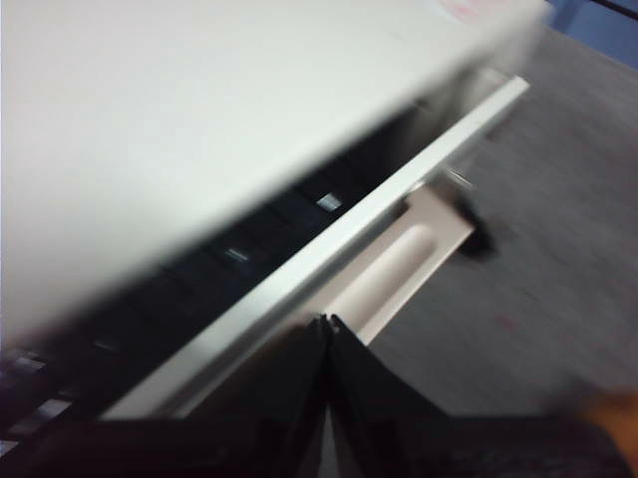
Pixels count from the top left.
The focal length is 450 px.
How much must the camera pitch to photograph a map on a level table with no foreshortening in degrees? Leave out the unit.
37
